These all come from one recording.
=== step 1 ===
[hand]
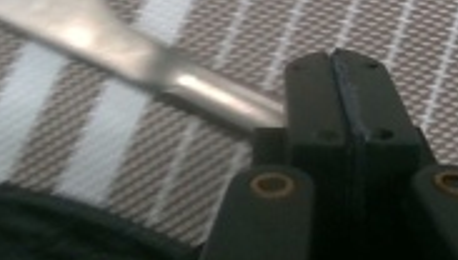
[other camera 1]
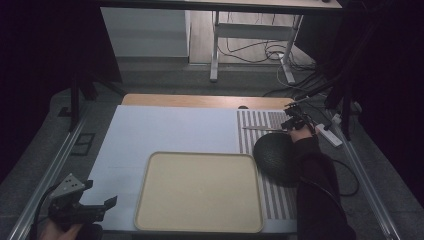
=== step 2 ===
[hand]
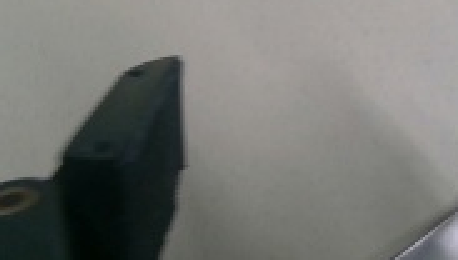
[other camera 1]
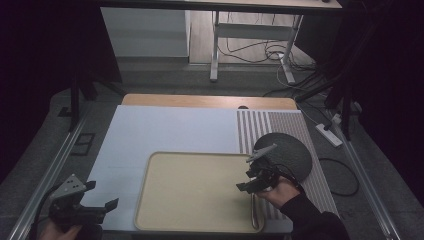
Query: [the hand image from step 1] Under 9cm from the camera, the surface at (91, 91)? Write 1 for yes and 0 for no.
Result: 0
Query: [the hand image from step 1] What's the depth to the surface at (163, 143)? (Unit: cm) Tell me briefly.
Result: I'd estimate 12.8cm.
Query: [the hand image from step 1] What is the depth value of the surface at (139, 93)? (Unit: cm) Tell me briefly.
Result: Somewhere near 13.0cm.
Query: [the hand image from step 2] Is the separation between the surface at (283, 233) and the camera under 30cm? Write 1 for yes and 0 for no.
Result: 1
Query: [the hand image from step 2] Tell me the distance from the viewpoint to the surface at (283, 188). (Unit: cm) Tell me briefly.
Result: I'd say 15.6cm.
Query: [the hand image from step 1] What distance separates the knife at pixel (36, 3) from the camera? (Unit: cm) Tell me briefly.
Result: Roughly 13.3cm.
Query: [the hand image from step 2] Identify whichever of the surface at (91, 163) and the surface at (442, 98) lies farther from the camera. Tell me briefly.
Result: The surface at (442, 98) is the farther one.
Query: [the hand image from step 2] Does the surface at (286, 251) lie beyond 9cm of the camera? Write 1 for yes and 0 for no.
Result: 1
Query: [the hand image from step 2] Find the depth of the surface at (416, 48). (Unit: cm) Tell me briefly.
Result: The surface at (416, 48) sits about 15.3cm away.
